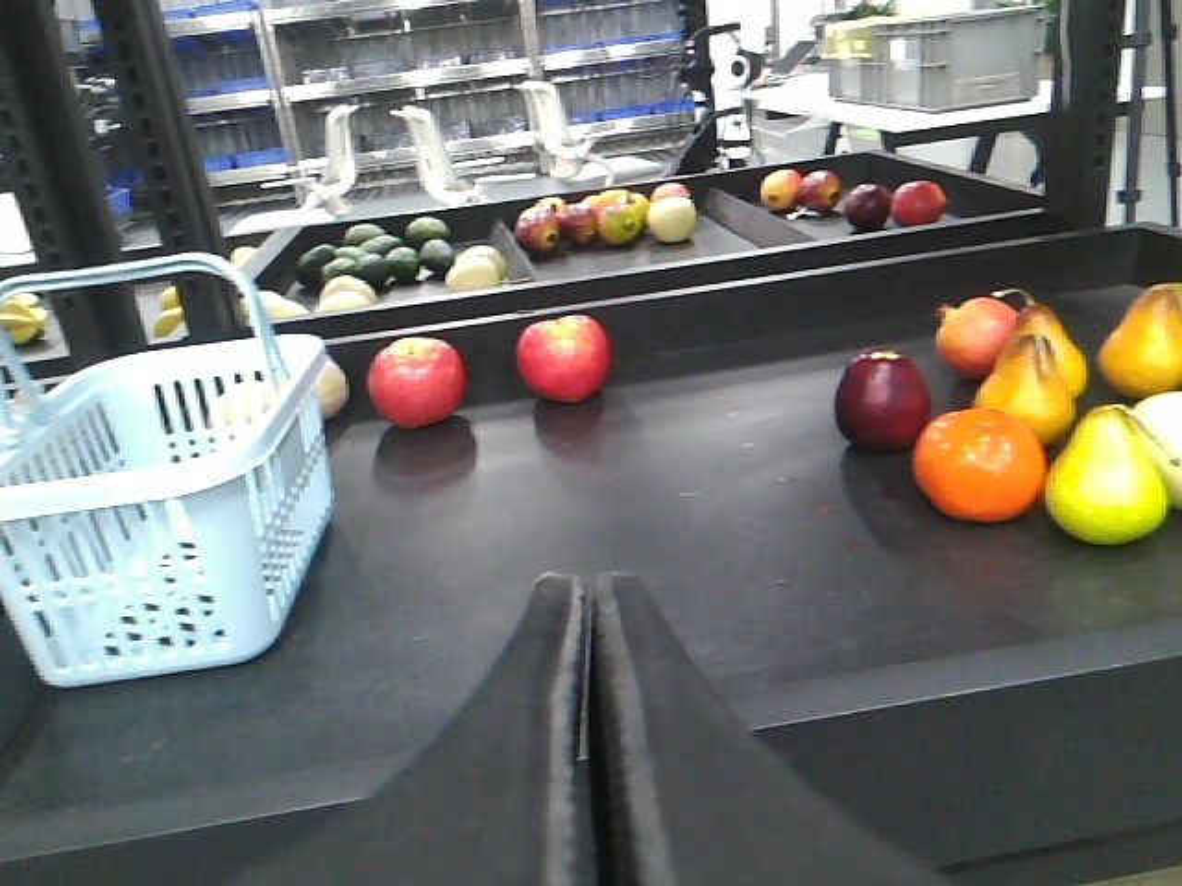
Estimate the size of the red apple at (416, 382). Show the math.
Actual size ≈ 9.9 cm
Edges: (366, 382), (464, 382)
Size in the image = 464 - 366 = 98 px
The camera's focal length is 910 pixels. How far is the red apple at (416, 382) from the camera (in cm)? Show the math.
Distance from the camera = focal length × actual size / size in the image = 910 × 9.9 / 98 = 91.9 cm
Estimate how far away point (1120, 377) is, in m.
0.80
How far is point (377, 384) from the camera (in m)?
0.93
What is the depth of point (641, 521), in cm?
71.5
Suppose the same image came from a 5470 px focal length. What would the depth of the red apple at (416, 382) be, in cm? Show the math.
Distance from the camera = focal length × actual size / size in the image = 5470 × 9.9 / 98 = 552.6 cm
